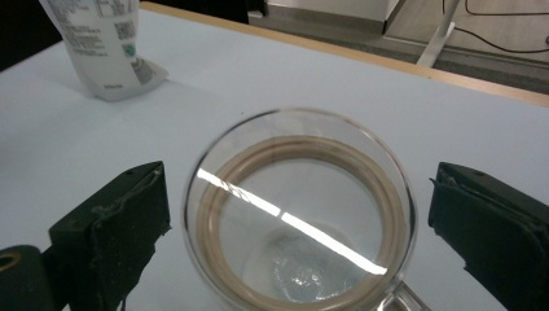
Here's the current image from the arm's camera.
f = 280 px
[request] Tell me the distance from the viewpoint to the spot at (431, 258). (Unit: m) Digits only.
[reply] 0.173
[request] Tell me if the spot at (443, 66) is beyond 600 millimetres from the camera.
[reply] yes
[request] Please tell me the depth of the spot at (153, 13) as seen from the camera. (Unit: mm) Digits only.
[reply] 451
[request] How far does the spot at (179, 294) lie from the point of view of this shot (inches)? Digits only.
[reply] 7.0
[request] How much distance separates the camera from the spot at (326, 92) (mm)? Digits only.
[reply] 285
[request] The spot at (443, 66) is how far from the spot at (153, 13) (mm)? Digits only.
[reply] 1309
